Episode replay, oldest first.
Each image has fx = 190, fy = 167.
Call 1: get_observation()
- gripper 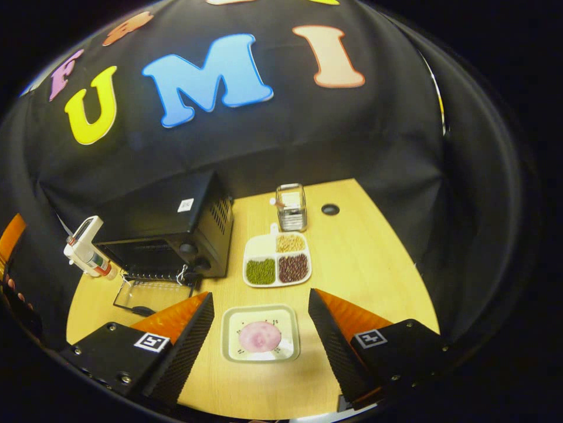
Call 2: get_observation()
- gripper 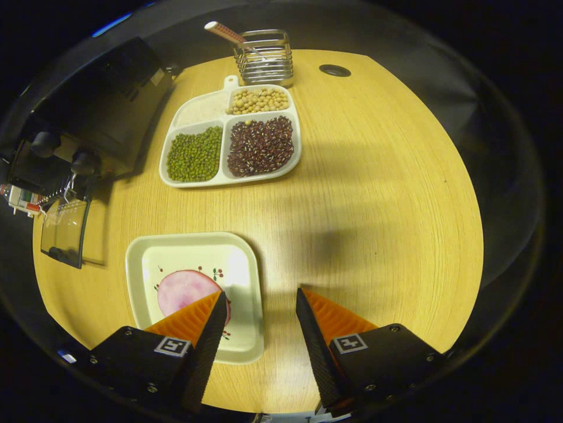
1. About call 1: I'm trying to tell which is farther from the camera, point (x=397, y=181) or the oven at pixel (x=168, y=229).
point (x=397, y=181)
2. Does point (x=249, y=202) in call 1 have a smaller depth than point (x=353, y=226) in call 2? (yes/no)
no
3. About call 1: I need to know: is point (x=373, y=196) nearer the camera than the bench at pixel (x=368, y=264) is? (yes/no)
no
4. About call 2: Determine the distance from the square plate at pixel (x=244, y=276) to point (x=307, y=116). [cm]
21.0
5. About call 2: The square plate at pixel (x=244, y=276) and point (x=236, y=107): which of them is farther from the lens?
point (x=236, y=107)
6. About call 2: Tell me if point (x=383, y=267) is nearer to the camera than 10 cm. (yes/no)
no
